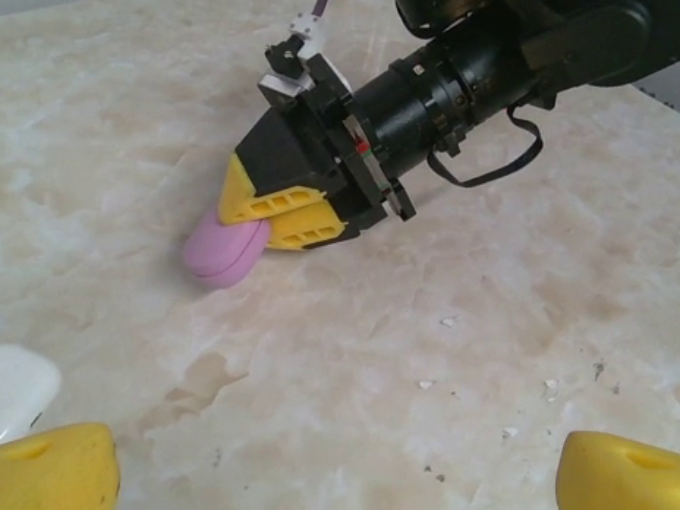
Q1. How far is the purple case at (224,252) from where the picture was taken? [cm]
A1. 33.1

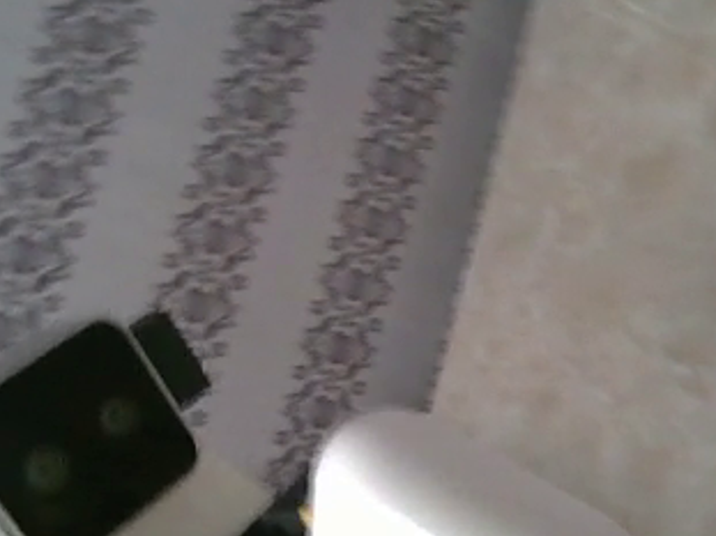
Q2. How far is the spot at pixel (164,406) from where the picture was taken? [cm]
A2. 20.5

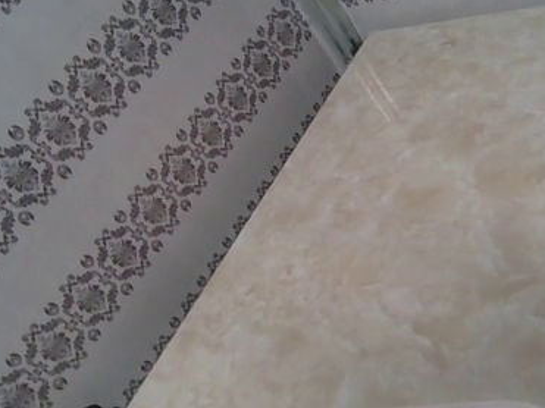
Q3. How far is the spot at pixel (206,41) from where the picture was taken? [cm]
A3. 71.7

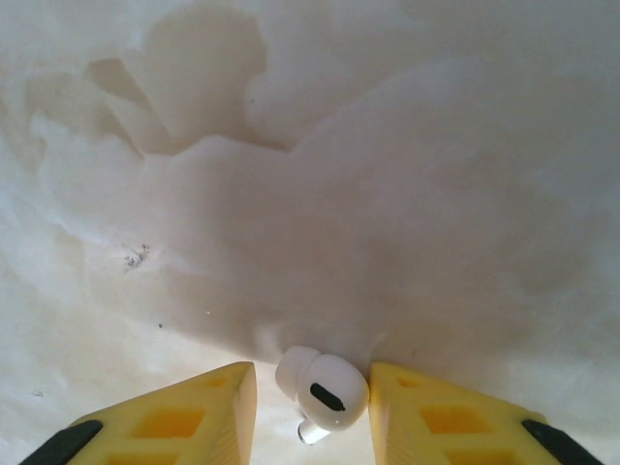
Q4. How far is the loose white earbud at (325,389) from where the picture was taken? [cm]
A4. 8.8

